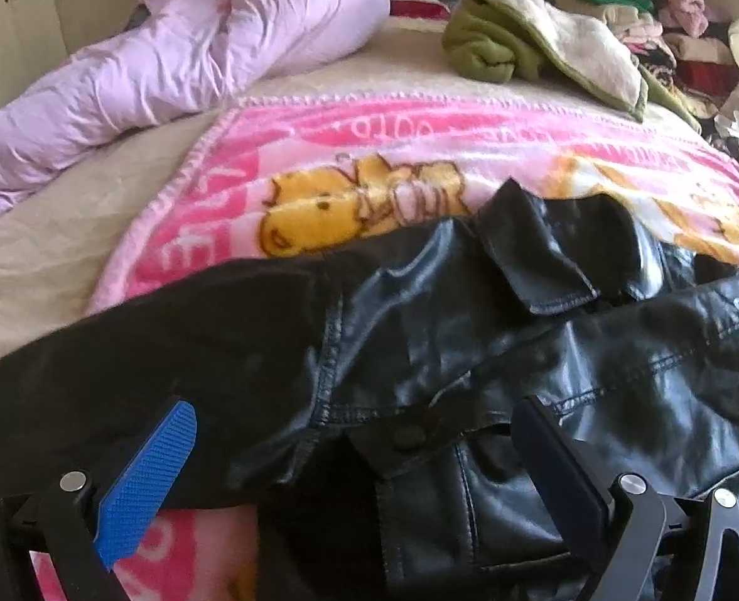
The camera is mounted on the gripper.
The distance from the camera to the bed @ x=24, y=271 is 31.9 centimeters.
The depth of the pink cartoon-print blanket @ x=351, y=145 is 41.8 centimeters.
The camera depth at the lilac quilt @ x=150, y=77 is 45.6 centimeters.
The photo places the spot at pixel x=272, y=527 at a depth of 16.5 centimeters.
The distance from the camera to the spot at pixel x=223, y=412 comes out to 19.1 centimeters.
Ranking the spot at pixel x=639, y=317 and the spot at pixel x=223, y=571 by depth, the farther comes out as the spot at pixel x=639, y=317.
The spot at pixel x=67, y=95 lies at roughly 38.2 centimeters from the camera.
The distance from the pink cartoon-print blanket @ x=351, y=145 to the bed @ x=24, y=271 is 42.3 centimeters.
